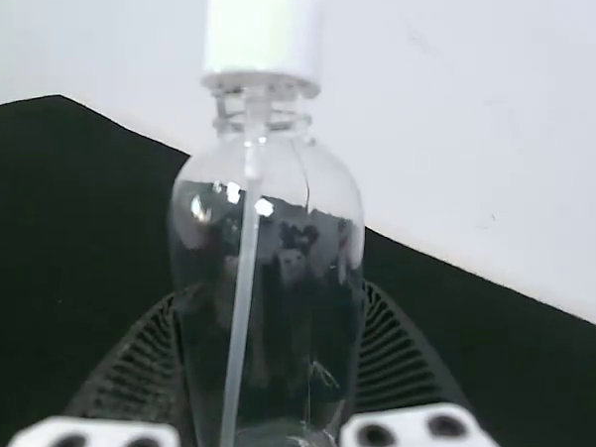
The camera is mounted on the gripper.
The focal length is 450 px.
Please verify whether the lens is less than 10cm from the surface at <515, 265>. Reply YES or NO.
NO
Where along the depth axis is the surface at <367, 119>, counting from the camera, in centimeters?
26.0cm
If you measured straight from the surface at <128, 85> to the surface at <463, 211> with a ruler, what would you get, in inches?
10.0in
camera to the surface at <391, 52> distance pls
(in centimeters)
23.9cm
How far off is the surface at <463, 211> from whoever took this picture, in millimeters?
253mm
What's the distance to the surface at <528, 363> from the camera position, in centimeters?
19.4cm
